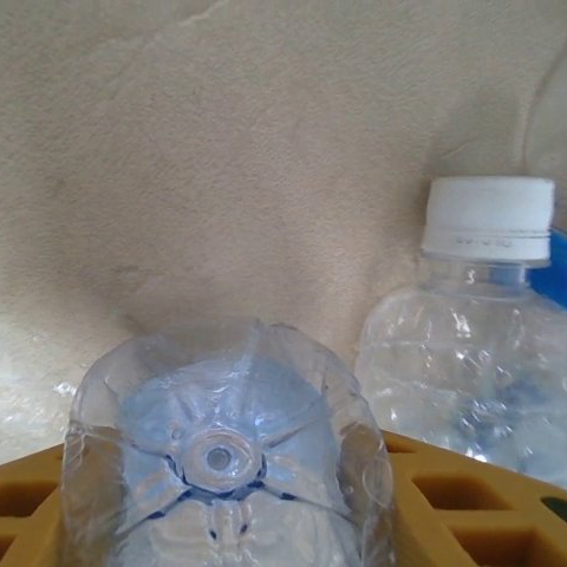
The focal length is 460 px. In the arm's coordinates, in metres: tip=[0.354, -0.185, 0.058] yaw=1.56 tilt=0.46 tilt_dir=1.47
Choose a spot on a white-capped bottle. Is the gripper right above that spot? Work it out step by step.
White-capped bottle: pixel (480, 379)
Spot straight below the gripper: (166, 343)
Error right in the image ≈ 0.070 m
Error up in the image ≈ -0.003 m
Image right, in the arm's axes = (cos(yaw), sin(yaw)) = (cos(1.56), sin(1.56)) = (0.011, 1.000)
Image up, in the arm's axes = (-sin(yaw), cos(yaw)) = (-1.000, 0.011)
Move = error right × image right + error up × image up = 0.070 × (0.011, 1.000) + (-0.003) × (-1.000, 0.011) = (0.004, 0.070) m
Goal = tip + move = (0.354, -0.185) + (0.004, 0.070) = (0.358, -0.115) m
Length of the move = √(0.004² + 0.070²) = 0.070 m
Lined up (within 0.02 m)? 0.070 ≥ 0.02, so no
